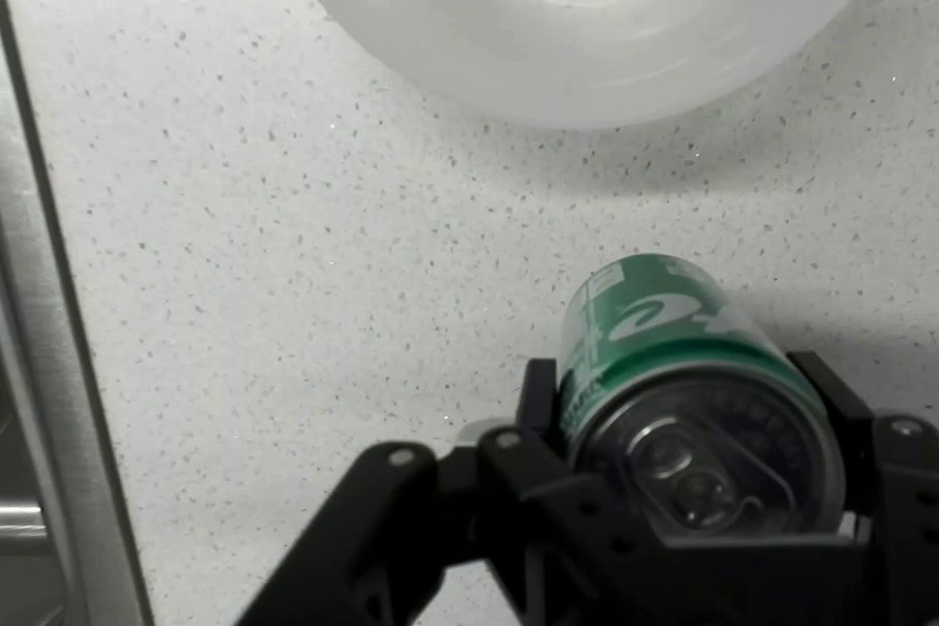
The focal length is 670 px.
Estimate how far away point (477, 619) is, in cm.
35.7
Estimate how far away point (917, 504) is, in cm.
9.6
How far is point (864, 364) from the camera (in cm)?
30.6
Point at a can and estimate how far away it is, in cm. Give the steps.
Position in the image: (690, 406)
Endpoints: (559, 402), (814, 389)
Apparent size = √((814 - 559)² + (402 - 389)²) = 255 px
Actual size ≈ 5.3 cm
Distance from the camera = focal length · actual size / apparent size = 670 · 5.3 / 255 = 13.9 cm
